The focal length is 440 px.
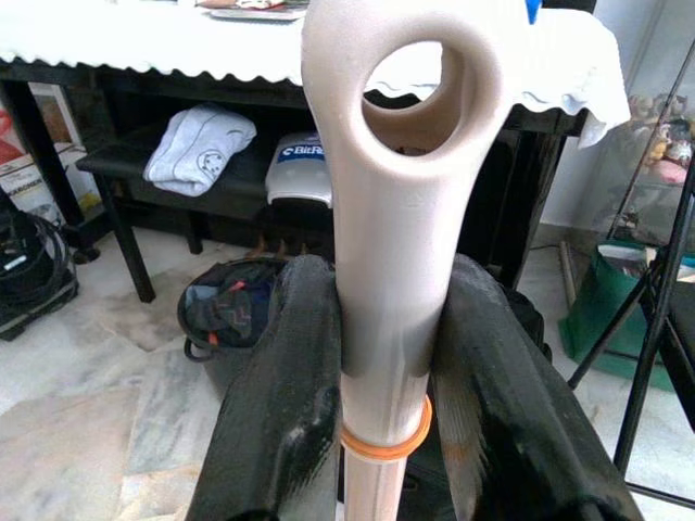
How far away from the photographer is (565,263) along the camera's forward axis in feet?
4.579

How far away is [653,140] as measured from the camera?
0.981 meters

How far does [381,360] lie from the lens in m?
0.085

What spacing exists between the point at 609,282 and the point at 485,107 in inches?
43.01

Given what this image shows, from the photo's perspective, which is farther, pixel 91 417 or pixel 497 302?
pixel 91 417

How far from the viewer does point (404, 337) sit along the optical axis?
81 mm

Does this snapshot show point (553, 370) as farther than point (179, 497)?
No

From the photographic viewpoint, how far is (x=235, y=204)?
935mm

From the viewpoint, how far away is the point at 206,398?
1.011 metres

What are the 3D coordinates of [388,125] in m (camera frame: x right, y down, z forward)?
(0.006, -0.021, 0.069)

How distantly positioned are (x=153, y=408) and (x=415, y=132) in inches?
42.91

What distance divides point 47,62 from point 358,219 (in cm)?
114.5

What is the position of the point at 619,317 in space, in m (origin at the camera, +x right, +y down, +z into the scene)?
(0.493, 0.108, 0.805)

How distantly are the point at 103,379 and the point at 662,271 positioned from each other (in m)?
1.174

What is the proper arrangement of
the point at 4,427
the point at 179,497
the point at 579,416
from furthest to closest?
the point at 4,427
the point at 179,497
the point at 579,416

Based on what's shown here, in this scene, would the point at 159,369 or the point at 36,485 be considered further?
the point at 159,369

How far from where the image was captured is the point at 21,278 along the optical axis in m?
1.100

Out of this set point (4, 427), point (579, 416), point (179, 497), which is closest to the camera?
point (579, 416)

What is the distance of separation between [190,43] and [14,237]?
2.171 feet

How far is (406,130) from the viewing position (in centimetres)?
6.9

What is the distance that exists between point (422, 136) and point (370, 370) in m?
0.046

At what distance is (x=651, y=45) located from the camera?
1064 millimetres

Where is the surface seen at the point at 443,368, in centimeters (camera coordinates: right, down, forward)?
(1.7, 2.0, 8.0)
